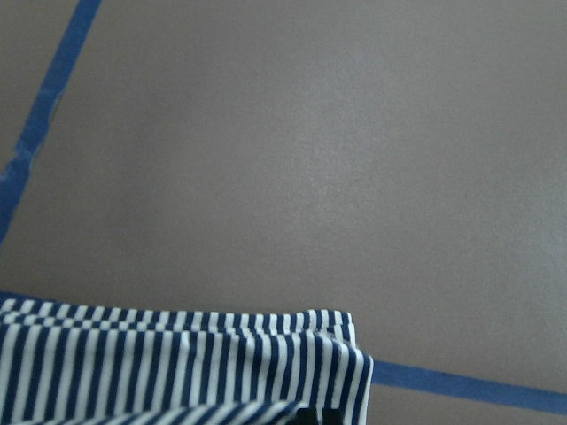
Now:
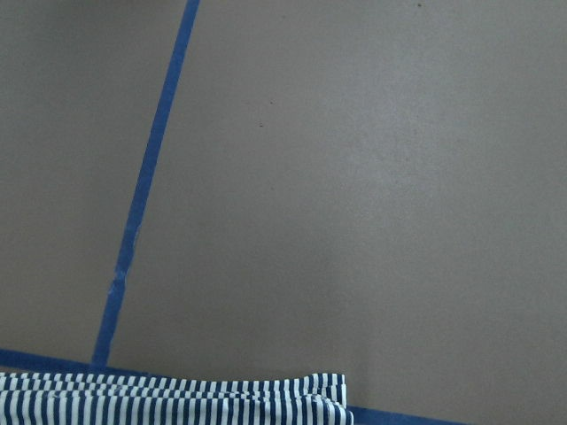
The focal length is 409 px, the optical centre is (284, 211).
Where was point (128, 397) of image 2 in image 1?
[20, 327]
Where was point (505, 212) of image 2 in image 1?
[522, 139]
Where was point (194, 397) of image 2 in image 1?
[134, 328]
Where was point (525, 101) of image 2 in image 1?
[531, 33]
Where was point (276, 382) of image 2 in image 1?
[259, 316]
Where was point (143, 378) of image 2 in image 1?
[49, 303]
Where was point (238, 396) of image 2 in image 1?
[205, 329]
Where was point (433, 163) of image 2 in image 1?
[444, 77]
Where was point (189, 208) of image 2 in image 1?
[139, 80]
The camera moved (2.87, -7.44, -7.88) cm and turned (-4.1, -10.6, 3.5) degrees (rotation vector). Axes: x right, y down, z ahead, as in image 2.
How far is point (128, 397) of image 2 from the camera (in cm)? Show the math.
Same point in image 1: (20, 327)
Lens distortion: small
Without the rotation = (20, 327) rotated by (4.1, 10.6, -3.5) degrees = (126, 299)
Parallax in y = 299 − 397 = -98 px
Pixels from centre = 299 − 211 = 88 px
Depth = (focal length × move down − pixels from centre × move ahead) ÷ parallax = (409 × (-7.44) − 88 × (-7.88)) ÷ (-98) = (-3042.96 − (-693.44)) ÷ (-98) = -2349.52 ÷ (-98) = 24.0 cm
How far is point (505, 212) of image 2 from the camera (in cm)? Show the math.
Same point in image 1: (522, 139)
Lens distortion: small
Without the rotation = (522, 139) rotated by (4.1, 10.6, -3.5) degrees = (636, 76)
Parallax in y = 76 − 212 = -136 px
Pixels from centre = 76 − 211 = -135 px
Depth = (focal length × move down − pixels from centre × move ahead) ÷ parallax = (409 × (-7.44) − (-135) × (-7.88)) ÷ (-136) = (-3042.96 − 1063.8) ÷ (-136) = -4106.76 ÷ (-136) = 30.2 cm
